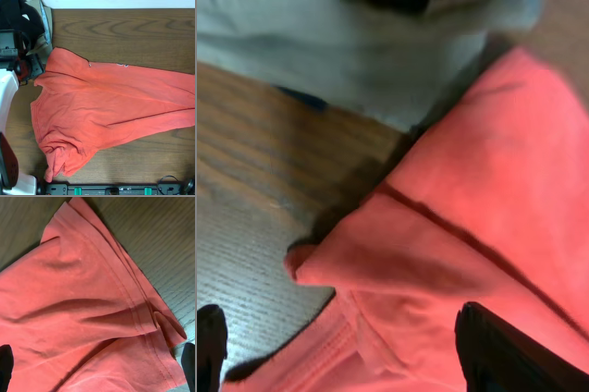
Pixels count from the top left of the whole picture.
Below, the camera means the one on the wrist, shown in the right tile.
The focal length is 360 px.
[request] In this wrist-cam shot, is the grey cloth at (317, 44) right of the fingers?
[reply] no
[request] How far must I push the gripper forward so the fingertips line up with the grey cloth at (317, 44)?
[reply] about 10.5 centimeters
